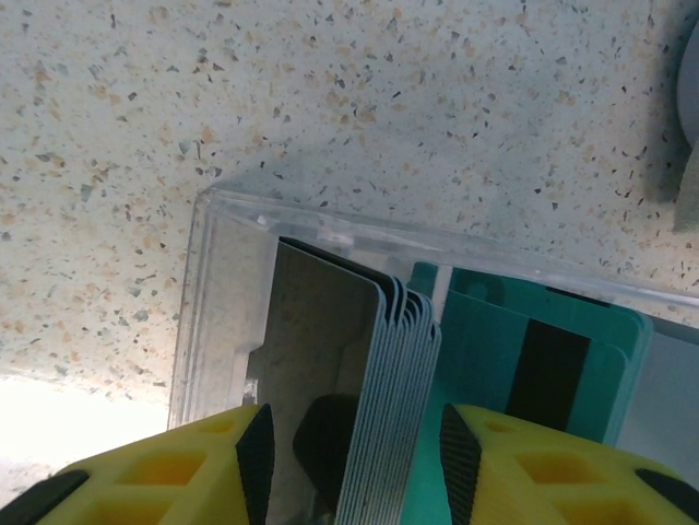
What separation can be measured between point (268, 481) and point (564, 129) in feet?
0.439

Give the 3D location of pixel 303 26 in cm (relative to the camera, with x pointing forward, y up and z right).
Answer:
(11.4, 6.5, -1.3)

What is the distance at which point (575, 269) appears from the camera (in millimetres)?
149

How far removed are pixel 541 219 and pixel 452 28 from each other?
0.216 feet

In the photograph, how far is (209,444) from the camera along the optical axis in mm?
72

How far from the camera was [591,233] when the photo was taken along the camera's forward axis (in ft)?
0.485

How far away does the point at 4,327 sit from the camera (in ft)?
0.368

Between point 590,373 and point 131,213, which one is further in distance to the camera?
point 131,213

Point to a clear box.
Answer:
[235,273]

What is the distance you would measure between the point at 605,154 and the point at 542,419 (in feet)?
0.332

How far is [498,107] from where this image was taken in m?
0.131

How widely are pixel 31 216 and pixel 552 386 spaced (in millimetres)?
130

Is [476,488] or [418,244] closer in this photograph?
[476,488]

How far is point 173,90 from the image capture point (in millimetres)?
110

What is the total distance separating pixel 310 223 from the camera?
4.91 inches

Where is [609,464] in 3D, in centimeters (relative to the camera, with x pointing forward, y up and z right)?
(6.4, -3.0, 3.9)

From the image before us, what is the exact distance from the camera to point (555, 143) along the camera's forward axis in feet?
0.453

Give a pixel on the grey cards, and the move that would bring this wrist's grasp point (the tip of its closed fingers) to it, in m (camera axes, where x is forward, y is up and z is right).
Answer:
(360, 361), offset (-0.016, 0.018, 0.000)
